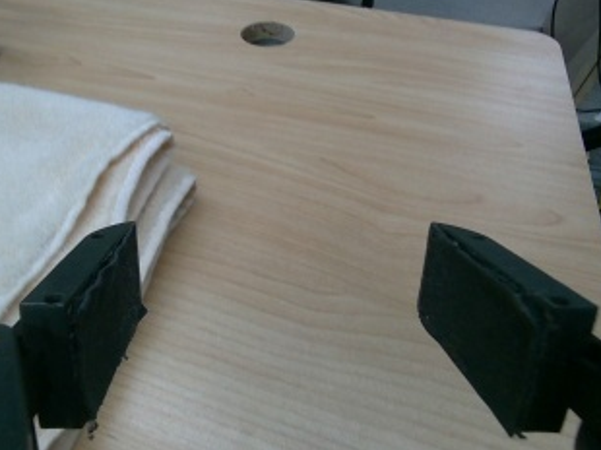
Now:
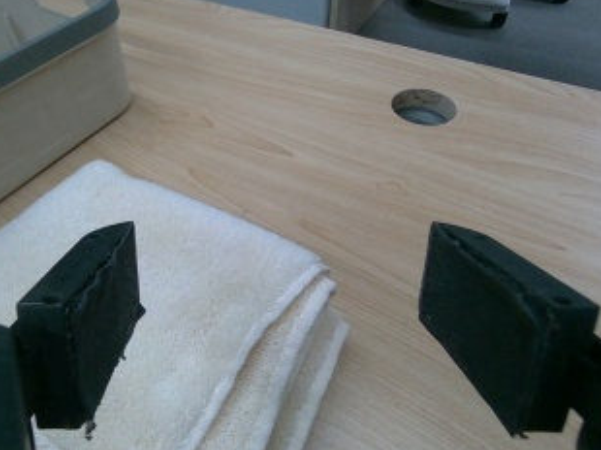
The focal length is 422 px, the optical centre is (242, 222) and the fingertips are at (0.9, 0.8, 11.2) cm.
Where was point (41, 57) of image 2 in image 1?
out of view
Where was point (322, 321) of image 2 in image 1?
[168, 170]
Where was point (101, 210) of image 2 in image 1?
out of view
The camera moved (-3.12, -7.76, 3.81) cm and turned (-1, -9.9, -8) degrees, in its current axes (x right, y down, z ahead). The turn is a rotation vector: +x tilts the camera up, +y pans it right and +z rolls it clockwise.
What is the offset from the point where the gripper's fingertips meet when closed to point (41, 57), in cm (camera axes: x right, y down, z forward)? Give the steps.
Same point in image 1: out of view, so can't triangulate
Depth ≈ 26.0 cm
Right of the camera ≈ -12.5 cm
Down from the camera ≈ -10.3 cm
From the fingertips = (right, down, depth) − fingertips = (-12.5, -10.3, 26.0) − (0.9, 0.8, 11.2) = (-13.4, -11.1, 14.8) cm
Would closing now pinch that exact spot? no
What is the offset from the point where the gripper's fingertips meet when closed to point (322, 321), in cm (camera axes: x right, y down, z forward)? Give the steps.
Same point in image 1: (168, 170)
Lens distortion: small
Corrected for the turn = (168, 170) rotated by (1, 9.9, 8) degrees = (250, 159)
Disparity in y = 159 − 321 = -162 px
Pixels from centre = 159 − 222 = -63 px
Depth = (focal length × move down − pixels from centre × move ahead) ÷ disparity = (422 × (-7.76) − (-63) × 3.81) ÷ (-162) = (-3274.72 − (-240.03)) ÷ (-162) = -3034.69 ÷ (-162) = 18.7 cm
Right of the camera = (x − centre x) × depth ÷ focal length = (322 − 242) × 18.7 ÷ 422 = 3.5 cm
Down from the camera = (y − centre y) × depth ÷ focal length = (321 − 222) × 18.7 ÷ 422 = 4.4 cm
From the fingertips = (right, down, depth) − fingertips = (3.5, 4.4, 18.7) − (0.9, 0.8, 11.2) = (2.6, 3.6, 7.5) cm
Would closing now pinch that exact spot? no
